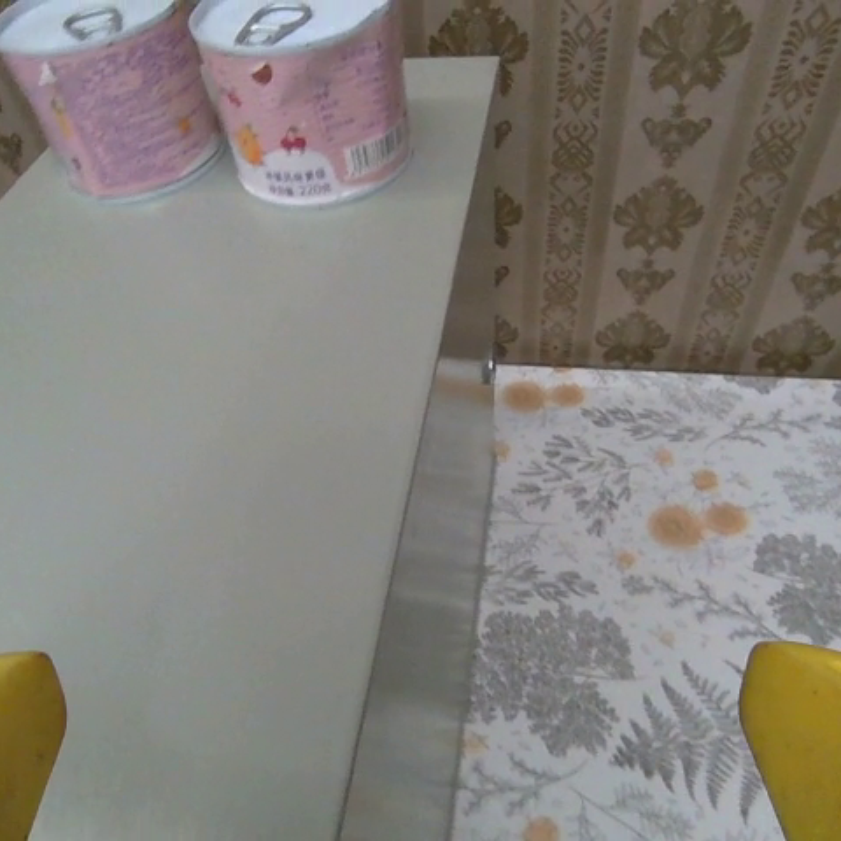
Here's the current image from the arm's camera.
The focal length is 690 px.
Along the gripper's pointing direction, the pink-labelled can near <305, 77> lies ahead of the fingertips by 189 mm.
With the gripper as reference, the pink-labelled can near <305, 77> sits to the left.
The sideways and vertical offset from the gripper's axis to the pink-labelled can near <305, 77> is 30 mm left and 79 mm up.
